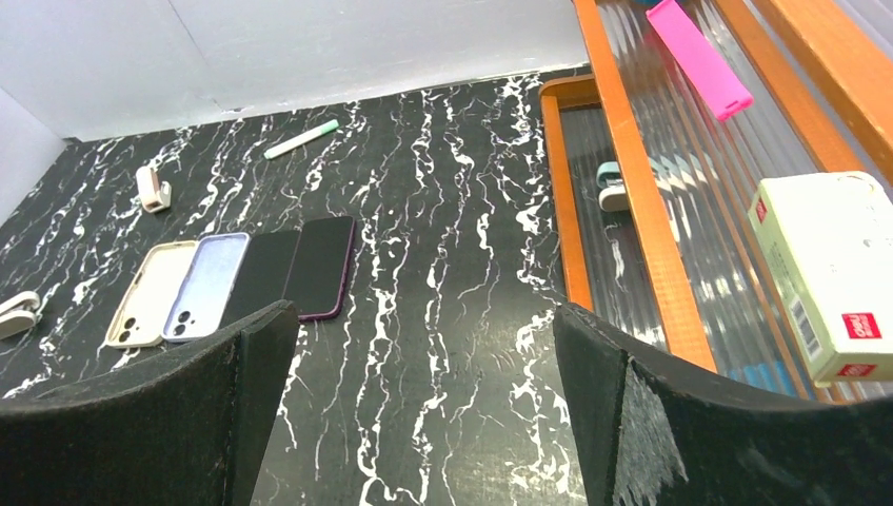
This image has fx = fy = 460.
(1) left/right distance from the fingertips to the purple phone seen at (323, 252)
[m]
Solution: My estimate is 0.140 m to the left.
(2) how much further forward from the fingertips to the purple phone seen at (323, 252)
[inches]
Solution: 11.2 in along the approach axis.
